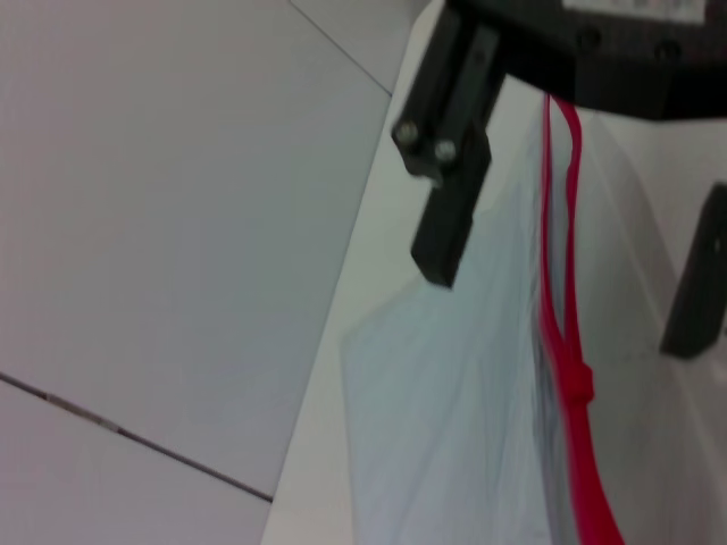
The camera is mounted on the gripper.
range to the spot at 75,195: 0.425 meters
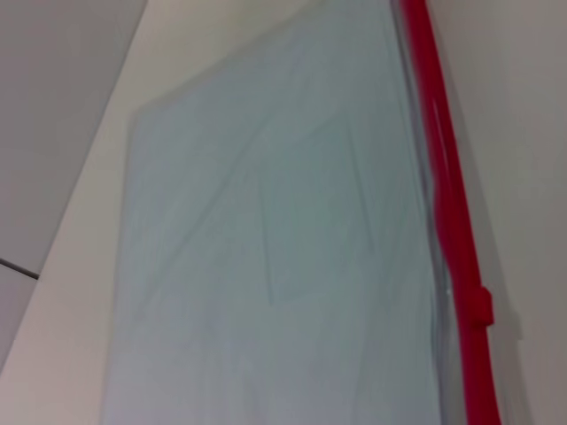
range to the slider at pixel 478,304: 0.197 meters
